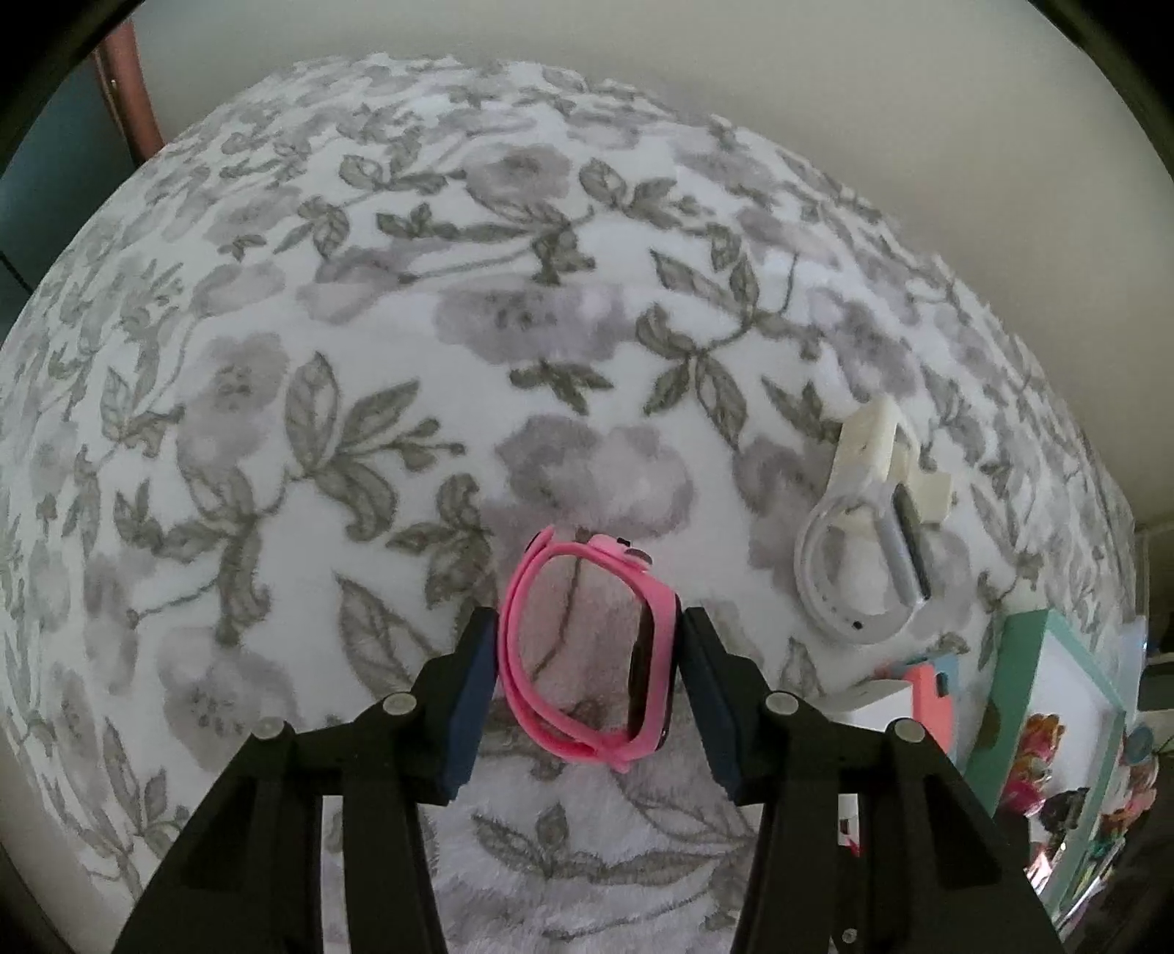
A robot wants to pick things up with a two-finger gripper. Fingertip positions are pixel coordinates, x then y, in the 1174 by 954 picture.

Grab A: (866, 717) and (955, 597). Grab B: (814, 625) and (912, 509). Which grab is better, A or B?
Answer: B

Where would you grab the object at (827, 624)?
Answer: [[825, 451], [876, 672]]

